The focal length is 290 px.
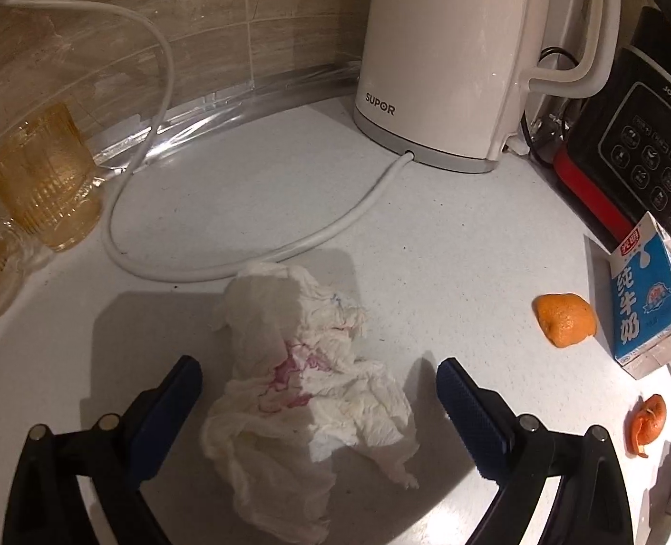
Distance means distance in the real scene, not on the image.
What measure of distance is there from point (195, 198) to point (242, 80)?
0.137 m

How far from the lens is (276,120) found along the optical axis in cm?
23.8

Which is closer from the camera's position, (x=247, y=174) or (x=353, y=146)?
(x=247, y=174)

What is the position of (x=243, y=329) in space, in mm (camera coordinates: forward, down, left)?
(96, 20, 31)

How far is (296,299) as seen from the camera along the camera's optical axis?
0.104m

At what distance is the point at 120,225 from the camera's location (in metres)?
0.156

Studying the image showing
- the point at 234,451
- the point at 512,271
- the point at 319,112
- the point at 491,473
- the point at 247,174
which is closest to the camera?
the point at 491,473

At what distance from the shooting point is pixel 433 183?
0.642 ft

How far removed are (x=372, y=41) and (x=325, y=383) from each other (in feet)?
0.754

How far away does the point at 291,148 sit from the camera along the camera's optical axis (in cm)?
20.9

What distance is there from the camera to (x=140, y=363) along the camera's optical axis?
0.109m

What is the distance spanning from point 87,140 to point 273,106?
173mm

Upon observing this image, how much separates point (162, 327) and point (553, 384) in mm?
200

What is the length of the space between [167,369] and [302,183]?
136 mm

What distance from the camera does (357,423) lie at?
0.337 feet

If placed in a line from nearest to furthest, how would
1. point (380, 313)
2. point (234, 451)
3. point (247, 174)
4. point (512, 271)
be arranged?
point (234, 451) < point (380, 313) < point (512, 271) < point (247, 174)

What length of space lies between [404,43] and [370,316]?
0.180 meters

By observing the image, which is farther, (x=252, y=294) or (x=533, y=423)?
(x=252, y=294)

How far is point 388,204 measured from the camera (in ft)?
0.582

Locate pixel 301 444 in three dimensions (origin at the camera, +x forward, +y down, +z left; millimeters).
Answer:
(92, 61, 11)

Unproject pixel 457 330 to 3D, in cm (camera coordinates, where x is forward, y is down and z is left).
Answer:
(13.1, 2.7, -5.9)

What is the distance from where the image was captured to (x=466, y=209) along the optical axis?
183 millimetres

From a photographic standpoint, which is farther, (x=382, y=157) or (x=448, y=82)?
(x=382, y=157)
